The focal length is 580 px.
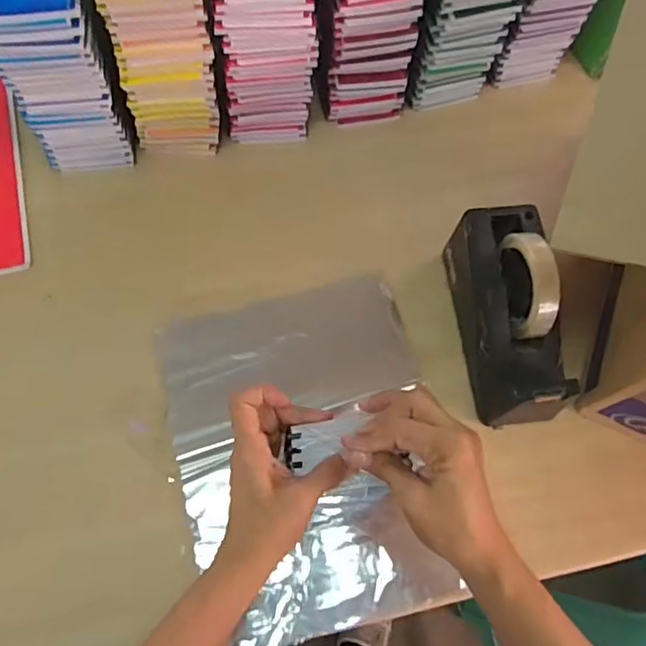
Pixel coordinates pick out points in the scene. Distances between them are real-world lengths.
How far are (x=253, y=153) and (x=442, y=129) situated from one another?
0.25m

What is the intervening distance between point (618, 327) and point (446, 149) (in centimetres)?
30.4

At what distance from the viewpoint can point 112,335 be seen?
706 mm

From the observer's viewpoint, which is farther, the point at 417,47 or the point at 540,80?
the point at 540,80

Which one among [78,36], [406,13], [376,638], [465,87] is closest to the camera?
[78,36]

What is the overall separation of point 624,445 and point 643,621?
1.203 ft

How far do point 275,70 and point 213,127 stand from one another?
0.378 ft

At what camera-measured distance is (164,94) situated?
627 millimetres

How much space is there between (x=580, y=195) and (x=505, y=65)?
1.405ft

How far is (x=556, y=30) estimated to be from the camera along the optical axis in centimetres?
72.5

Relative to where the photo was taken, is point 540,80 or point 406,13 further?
point 540,80

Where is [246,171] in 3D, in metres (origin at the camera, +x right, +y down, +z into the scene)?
(-0.098, -0.194, 0.733)

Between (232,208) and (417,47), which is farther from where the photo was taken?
(232,208)

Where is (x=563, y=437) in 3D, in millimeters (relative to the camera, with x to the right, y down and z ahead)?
(274, 130, 674)

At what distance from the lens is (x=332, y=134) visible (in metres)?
0.74

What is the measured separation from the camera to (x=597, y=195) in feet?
1.37

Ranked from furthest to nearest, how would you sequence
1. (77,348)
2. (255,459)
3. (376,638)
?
(376,638) → (77,348) → (255,459)

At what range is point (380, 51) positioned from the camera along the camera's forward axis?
0.66 metres

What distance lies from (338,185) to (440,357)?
255 millimetres

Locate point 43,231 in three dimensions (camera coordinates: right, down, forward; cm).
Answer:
(-32.6, -10.8, 66.6)

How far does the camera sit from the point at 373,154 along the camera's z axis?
0.74 metres

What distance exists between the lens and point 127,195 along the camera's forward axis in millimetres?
703

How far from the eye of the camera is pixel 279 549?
0.42 m
